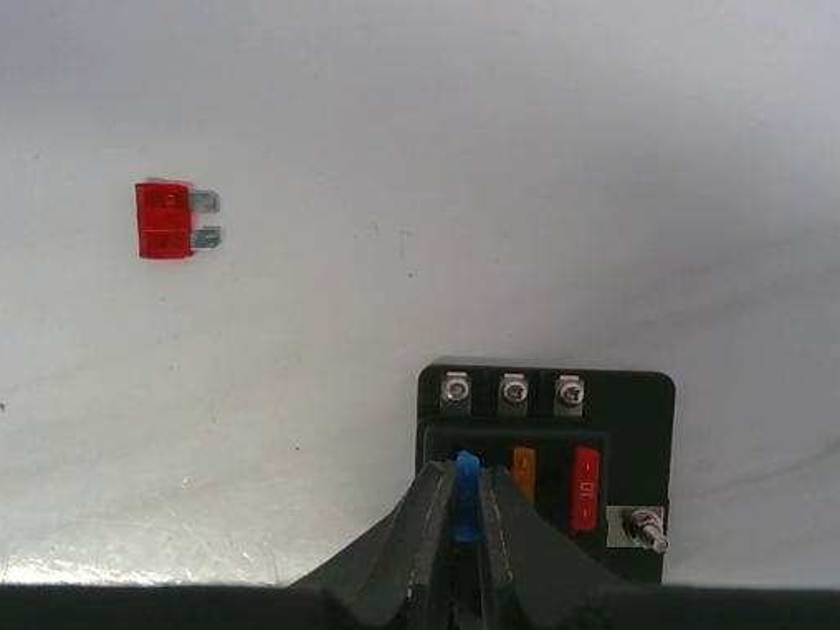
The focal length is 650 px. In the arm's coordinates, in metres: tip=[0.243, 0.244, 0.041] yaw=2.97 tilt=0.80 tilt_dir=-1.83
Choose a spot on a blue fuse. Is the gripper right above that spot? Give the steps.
Blue fuse: pixel (467, 483)
Where the gripper would land: (453, 479)
Gap right in the picture ≈ 0.003 m
Gap up in the picture ≈ 0.001 m
Picture right, in the arm's axes = (cos(yaw), sin(yaw)) = (cos(2.97), sin(2.97)) = (-0.985, 0.171)
Picture up, in the arm's axes = (-sin(yaw), cos(yaw)) = (-0.171, -0.985)
Move = gap right * picture right + gap up * picture up = 0.003 * (-0.985, 0.171) + 0.001 * (-0.171, -0.985) = (-0.003, 0.000) m
New position = tip + move = (0.243, 0.244) + (-0.003, 0.000) = (0.240, 0.244) m
Distance to move = sqrt((-0.003)^2 + 0.000^2) = 0.003 m
Lined up (within 0.02 m)? 0.003 < 0.02, so yes
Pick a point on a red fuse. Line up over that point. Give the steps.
Red fuse: pixel (166, 205)
Where the gripper would land: (453, 479)
Gap right in the picture ≈ -0.073 m
Gap up in the picture ≈ 0.068 m
Picture right, in the arm's axes = (cos(yaw), sin(yaw)) = (cos(2.97), sin(2.97)) = (-0.985, 0.171)
Picture up, in the arm's axes = (-sin(yaw), cos(yaw)) = (-0.171, -0.985)
Move = gap right * picture right + gap up * picture up = -0.073 * (-0.985, 0.171) + 0.068 * (-0.171, -0.985) = (0.060, -0.079) m
New position = tip + move = (0.243, 0.244) + (0.060, -0.079) = (0.303, 0.165) m
Distance to move = sqrt(0.060^2 + (-0.079)^2) = 0.099 m
Lined up to begin with (within 0.02 m)? 0.099 >= 0.02, so no
